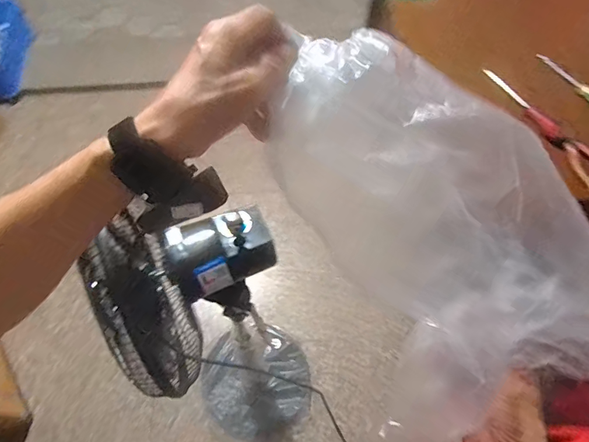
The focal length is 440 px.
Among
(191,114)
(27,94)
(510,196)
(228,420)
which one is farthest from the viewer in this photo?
(27,94)

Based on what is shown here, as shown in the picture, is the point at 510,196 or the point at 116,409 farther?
the point at 116,409

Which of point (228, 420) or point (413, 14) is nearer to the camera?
point (413, 14)

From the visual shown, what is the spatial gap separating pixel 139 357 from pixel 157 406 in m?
0.808

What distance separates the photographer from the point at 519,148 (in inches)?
15.51

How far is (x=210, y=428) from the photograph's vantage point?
1279 millimetres

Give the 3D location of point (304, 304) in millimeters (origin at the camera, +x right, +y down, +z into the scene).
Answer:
(33, 280, 1468)

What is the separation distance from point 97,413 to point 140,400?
12.3cm

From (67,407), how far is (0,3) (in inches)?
64.44

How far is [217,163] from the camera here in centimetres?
159.6

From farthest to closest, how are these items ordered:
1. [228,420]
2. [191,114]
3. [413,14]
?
[228,420]
[413,14]
[191,114]

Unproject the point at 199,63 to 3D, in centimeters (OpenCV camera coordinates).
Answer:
(-6.7, -11.1, 30.6)

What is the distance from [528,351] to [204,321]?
114.6 centimetres

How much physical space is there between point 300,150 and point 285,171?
0.072 feet

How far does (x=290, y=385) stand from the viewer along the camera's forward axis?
1.298 metres

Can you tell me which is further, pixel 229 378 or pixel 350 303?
pixel 350 303

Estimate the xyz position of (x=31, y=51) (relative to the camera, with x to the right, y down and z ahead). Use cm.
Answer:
(-122.7, -78.9, 199.6)

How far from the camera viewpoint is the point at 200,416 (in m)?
1.297

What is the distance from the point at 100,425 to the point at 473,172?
4.279 feet

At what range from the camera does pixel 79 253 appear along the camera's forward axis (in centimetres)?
32.3

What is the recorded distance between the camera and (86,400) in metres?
1.298

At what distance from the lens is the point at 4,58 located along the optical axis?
1.727 meters

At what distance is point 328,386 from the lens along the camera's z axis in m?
1.361
